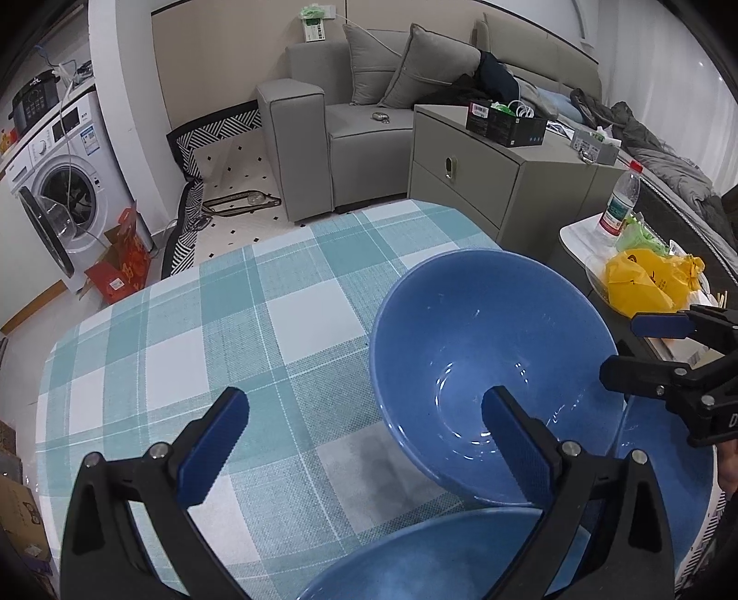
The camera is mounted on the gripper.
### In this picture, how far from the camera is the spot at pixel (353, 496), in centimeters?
Close to 16.6 centimeters.

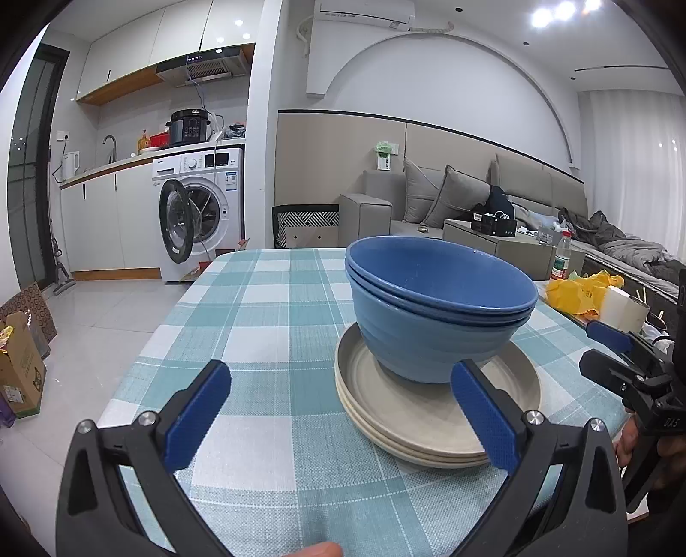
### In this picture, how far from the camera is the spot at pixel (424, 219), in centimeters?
Close to 180.1 centimeters.

